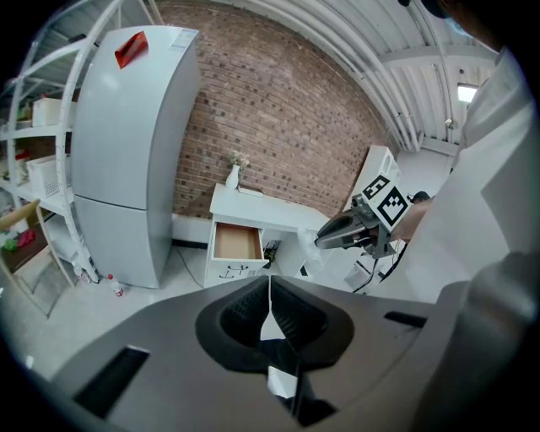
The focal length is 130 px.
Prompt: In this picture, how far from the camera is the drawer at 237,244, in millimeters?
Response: 890

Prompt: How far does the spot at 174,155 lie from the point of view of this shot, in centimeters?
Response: 80.7

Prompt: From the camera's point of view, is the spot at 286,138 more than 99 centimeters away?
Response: Yes.

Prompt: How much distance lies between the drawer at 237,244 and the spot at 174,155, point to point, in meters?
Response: 0.854

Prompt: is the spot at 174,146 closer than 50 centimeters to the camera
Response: No.

